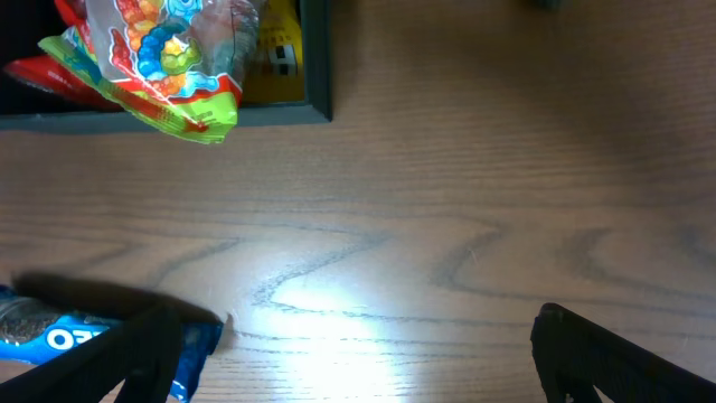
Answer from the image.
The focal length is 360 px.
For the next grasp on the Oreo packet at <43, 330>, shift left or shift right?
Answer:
Left
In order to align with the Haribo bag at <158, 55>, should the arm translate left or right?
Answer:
Left
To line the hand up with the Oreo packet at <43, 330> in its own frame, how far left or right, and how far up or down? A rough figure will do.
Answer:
Left by 0.22 m, down by 0.12 m
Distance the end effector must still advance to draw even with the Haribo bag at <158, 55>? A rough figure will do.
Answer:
0.11 m
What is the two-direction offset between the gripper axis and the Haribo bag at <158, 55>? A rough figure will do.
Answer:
Left by 0.10 m, up by 0.06 m
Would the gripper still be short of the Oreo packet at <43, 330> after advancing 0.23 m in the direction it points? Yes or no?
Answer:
No
